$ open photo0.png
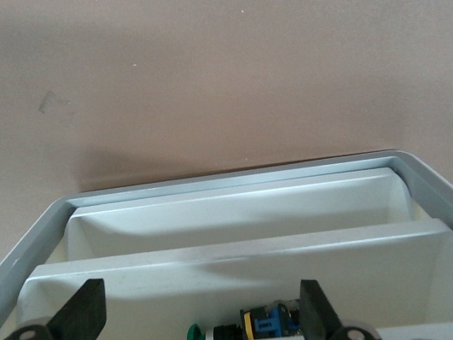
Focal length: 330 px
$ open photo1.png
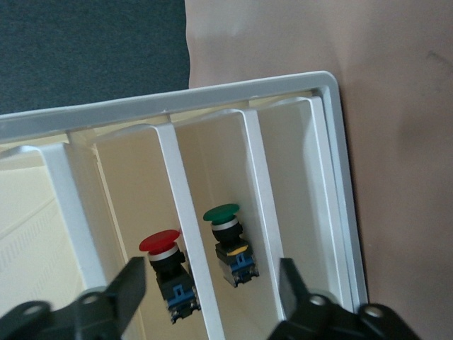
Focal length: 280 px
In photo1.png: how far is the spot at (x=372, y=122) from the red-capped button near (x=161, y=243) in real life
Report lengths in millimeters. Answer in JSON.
{"value_mm": 212}
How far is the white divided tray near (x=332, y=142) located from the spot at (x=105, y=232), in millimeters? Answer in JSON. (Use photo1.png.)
{"value_mm": 203}
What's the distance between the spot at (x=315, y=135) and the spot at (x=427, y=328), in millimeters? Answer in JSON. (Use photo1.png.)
{"value_mm": 179}
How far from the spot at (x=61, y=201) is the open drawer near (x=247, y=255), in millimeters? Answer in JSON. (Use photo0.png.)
{"value_mm": 165}
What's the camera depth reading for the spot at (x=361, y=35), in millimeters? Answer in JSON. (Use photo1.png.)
{"value_mm": 209}
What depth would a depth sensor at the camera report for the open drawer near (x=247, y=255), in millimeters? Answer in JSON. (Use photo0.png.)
{"value_mm": 191}
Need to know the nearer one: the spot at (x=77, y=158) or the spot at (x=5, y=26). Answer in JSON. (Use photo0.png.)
{"value": "spot at (x=5, y=26)"}
